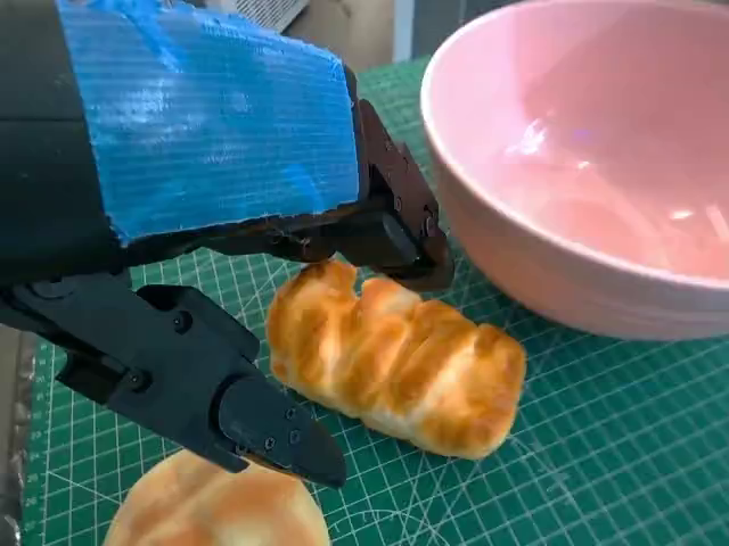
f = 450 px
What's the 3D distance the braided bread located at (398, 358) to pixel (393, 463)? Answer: 0.049 m
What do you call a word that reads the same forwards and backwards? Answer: A palindrome.
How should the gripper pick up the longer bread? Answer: Gently, around its middle, without squashing it.
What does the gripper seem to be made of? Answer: It seems to be made of hard black plastic or metal parts held together with screws.
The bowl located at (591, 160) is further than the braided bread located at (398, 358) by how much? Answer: 0.096 m
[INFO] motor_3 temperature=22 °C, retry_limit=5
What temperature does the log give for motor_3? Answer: The log gives a temperature of 22 °C for motor_3.
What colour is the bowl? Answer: The bowl is pink.
